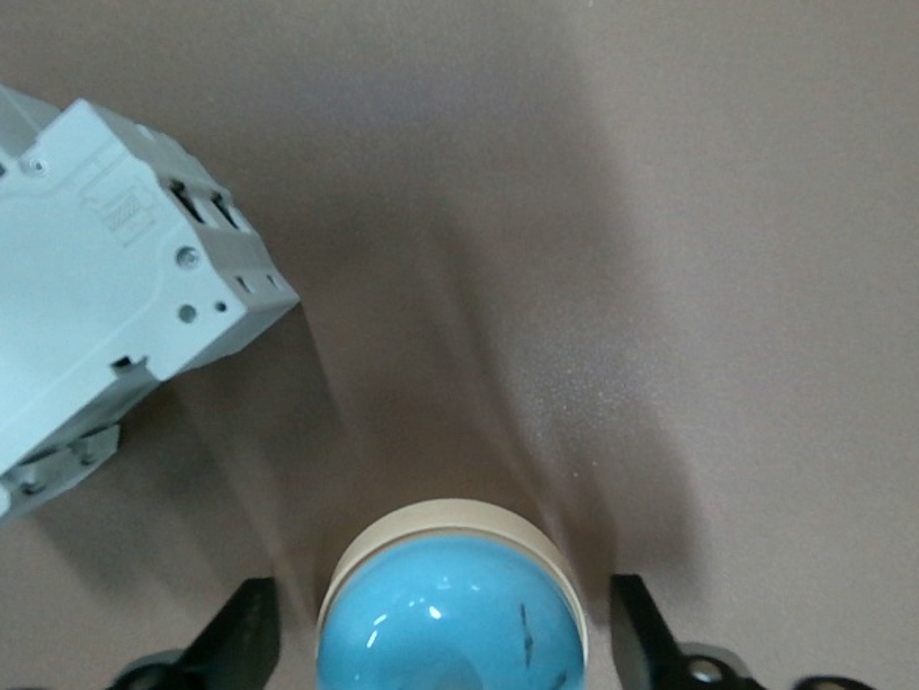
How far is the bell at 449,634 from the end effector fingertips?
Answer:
The bell at 449,634 is 1.9 inches away.
